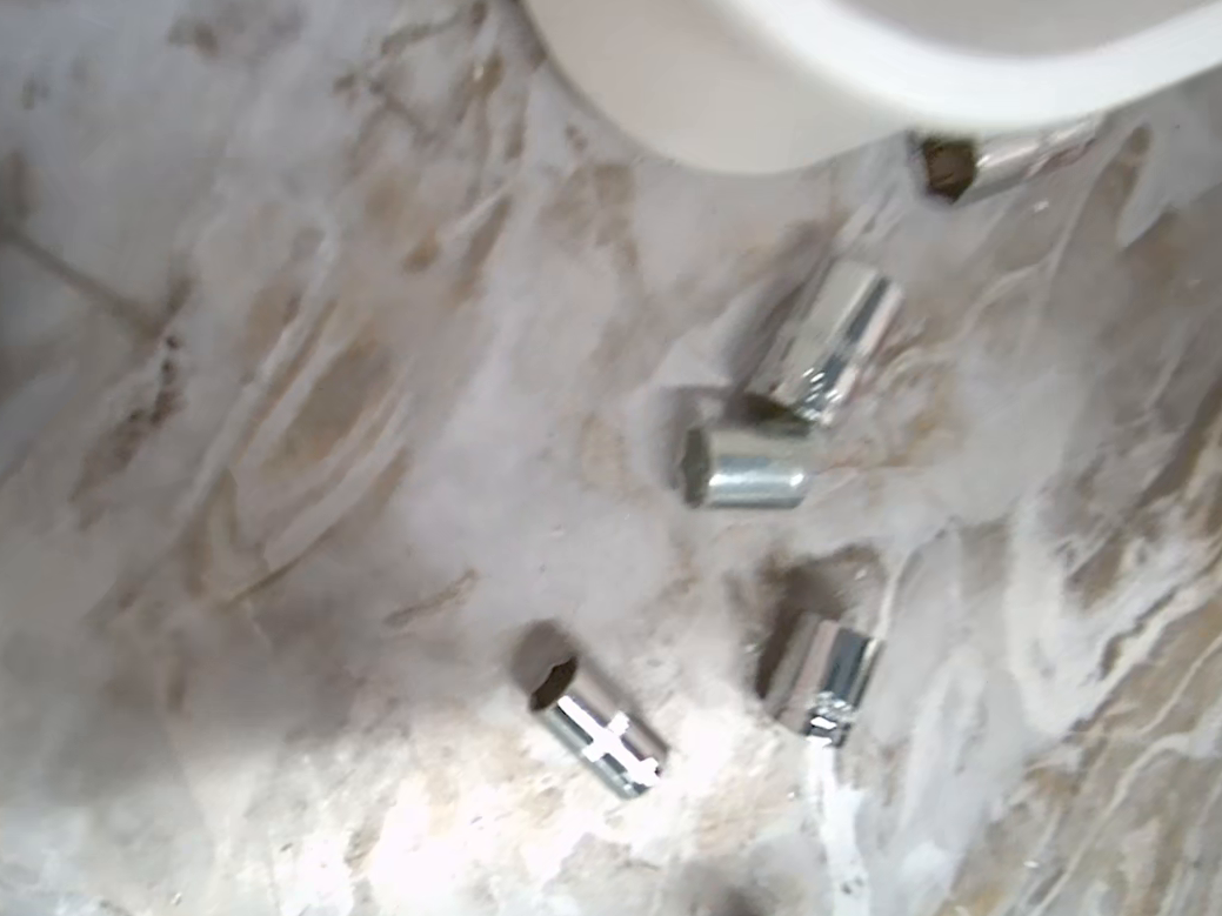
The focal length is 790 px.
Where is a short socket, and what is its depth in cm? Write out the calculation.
Position in the image: (746, 462)
Edges: (681, 464), (814, 464)
Size in the image = 814 - 681 = 133 px
Actual size ~ 2.3 cm
Depth = focal length * actual size / size in the image = 790 * 2.3 / 133 = 13.7 cm
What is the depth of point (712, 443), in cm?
13.5
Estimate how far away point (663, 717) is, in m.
0.16
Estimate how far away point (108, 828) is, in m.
0.14
